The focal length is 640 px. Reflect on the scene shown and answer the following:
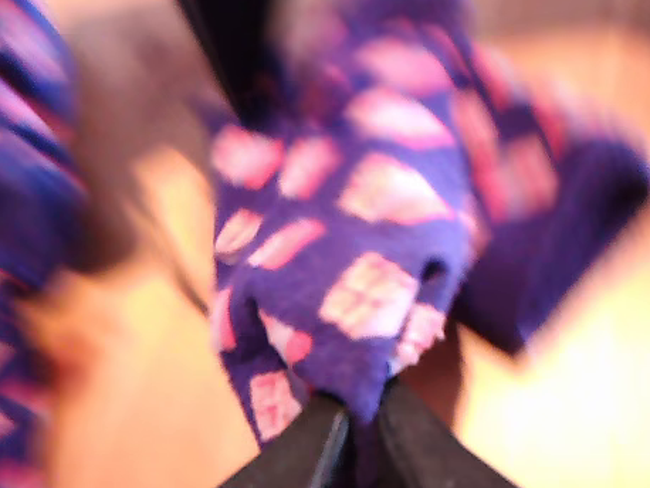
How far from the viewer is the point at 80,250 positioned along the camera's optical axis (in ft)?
0.86

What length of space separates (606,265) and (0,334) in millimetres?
206

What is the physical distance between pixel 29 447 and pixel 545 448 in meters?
0.17

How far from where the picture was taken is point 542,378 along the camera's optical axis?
19.2cm

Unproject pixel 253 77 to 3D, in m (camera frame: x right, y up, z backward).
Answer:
(-0.021, 0.050, -0.194)

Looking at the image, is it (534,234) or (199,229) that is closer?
(534,234)

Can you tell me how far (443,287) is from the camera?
0.441 feet

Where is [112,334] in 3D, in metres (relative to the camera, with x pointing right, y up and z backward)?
(-0.079, -0.034, -0.242)

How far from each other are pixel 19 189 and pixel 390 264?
169 mm

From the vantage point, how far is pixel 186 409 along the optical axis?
221 mm

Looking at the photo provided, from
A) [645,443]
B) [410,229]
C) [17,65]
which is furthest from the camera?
[17,65]

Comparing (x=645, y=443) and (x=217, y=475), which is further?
(x=217, y=475)

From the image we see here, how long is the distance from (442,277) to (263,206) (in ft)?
0.19

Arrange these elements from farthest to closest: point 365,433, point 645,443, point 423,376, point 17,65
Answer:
1. point 17,65
2. point 423,376
3. point 645,443
4. point 365,433

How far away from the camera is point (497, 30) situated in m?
0.25

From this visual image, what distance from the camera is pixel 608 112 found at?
0.22 m

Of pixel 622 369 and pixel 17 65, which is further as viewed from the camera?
pixel 17 65

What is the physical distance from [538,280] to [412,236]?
0.243 feet

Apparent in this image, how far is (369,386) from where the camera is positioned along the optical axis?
11.2cm

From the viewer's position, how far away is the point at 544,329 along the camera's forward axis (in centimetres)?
19.8

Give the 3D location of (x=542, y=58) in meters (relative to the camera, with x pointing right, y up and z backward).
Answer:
(0.081, 0.069, -0.239)

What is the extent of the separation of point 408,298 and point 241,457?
0.11 meters

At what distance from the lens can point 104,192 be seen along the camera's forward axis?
0.27 m
